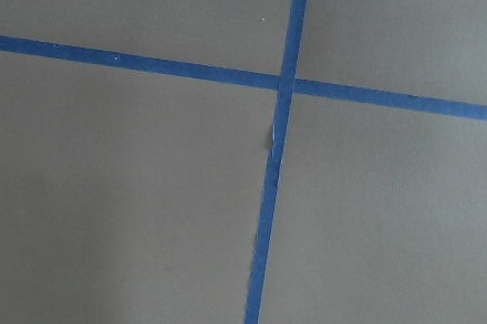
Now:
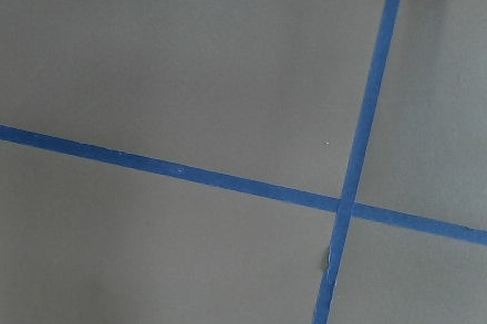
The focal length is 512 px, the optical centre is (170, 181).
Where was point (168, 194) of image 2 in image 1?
[106, 83]
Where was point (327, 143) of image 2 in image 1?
[262, 19]
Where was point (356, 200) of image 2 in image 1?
[297, 76]
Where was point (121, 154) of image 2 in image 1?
[55, 46]
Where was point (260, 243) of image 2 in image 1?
[203, 127]
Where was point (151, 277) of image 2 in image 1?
[95, 168]
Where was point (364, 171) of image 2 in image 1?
[303, 46]
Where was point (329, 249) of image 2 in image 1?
[272, 127]
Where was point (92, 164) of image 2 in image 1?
[26, 58]
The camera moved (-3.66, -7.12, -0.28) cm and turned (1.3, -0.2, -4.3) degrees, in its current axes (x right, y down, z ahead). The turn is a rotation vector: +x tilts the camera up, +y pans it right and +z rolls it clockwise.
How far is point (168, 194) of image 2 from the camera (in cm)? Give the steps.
Match in image 1: (106, 83)
Lens distortion: small
Corrected for the turn = (106, 83) rotated by (-1.3, 0.2, 4.3) degrees = (115, 91)
Disparity in y = 91 - 194 = -103 px
Pixels from centre = 91 - 181 = -90 px
Depth = (focal length · move down - pixels from centre · move ahead) / disparity = (512 · (-7.12) - (-90) · (-0.28)) / (-103) = (-3645.44 - 25.2) / (-103) = -3670.64 / (-103) = 35.6 cm
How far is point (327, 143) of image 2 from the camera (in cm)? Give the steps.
Match in image 1: (262, 19)
Lens distortion: small
Corrected for the turn = (262, 19) rotated by (-1.3, 0.2, 4.3) degrees = (275, 39)
Disparity in y = 39 - 143 = -104 px
Pixels from centre = 39 - 181 = -142 px
Depth = (focal length · move down - pixels from centre · move ahead) / disparity = (512 · (-7.12) - (-142) · (-0.28)) / (-104) = (-3645.44 - 39.76) / (-104) = -3685.2 / (-104) = 35.4 cm
